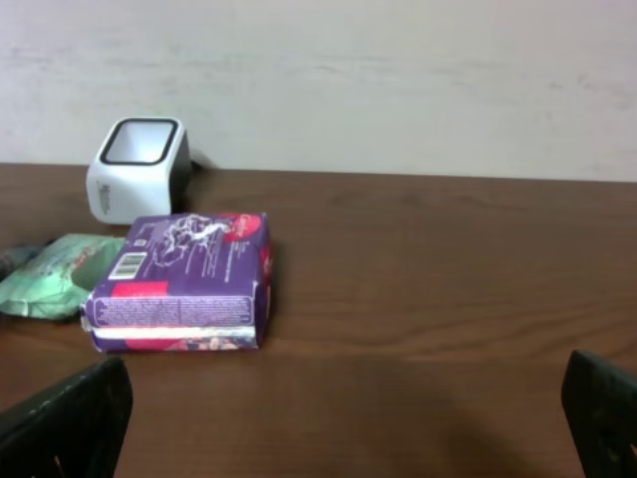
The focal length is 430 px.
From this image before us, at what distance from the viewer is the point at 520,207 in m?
0.53

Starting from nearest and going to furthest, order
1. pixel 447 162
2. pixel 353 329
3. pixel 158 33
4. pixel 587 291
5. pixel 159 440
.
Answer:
1. pixel 159 440
2. pixel 353 329
3. pixel 587 291
4. pixel 158 33
5. pixel 447 162

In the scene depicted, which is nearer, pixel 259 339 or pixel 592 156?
pixel 259 339

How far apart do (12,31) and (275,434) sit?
578 mm

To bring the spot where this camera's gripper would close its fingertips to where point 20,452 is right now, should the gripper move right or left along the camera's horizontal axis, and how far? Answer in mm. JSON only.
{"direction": "left", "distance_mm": 48}

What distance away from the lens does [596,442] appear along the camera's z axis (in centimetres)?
8.3

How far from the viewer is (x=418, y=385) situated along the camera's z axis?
296mm

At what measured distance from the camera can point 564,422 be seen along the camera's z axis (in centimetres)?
26.9

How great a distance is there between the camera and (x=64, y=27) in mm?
532

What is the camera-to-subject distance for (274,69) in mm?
543

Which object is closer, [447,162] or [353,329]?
[353,329]

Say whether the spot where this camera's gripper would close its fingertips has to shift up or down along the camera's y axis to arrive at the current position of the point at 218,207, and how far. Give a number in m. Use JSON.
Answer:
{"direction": "up", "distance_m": 0.072}

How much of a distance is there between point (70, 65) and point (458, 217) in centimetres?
52.0

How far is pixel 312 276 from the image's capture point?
0.41 metres

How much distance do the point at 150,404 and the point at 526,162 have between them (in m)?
0.55

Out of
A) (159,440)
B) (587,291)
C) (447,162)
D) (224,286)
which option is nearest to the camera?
(159,440)

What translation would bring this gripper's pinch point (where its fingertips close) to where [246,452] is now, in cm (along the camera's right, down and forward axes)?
(-4.7, 9.2, 16.2)

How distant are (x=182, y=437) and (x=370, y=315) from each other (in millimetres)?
167

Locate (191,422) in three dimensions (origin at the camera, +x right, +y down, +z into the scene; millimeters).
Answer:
(-79, 115, 274)

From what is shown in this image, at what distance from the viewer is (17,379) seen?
0.31 m

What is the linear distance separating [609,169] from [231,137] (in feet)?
1.75

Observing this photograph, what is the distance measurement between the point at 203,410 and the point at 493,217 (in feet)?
1.27

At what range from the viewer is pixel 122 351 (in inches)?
12.82

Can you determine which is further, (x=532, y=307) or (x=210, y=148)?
(x=210, y=148)

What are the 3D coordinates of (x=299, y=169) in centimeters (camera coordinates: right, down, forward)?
(-2.6, -9.9, 61.3)

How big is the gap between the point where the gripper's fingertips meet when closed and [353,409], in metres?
0.20

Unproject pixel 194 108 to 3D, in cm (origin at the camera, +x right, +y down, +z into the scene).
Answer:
(-16.3, -17.3, 57.5)
